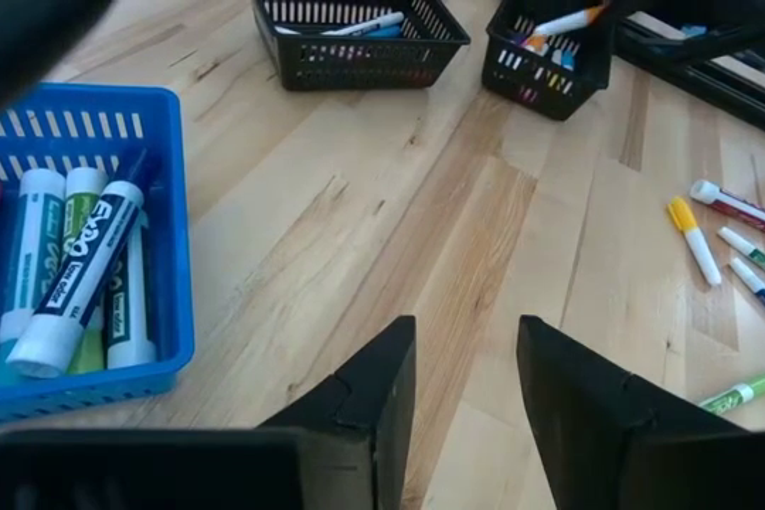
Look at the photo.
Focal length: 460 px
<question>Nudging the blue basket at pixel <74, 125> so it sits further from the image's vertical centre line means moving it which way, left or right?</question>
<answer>left</answer>
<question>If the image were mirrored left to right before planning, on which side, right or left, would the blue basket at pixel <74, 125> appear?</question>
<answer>right</answer>
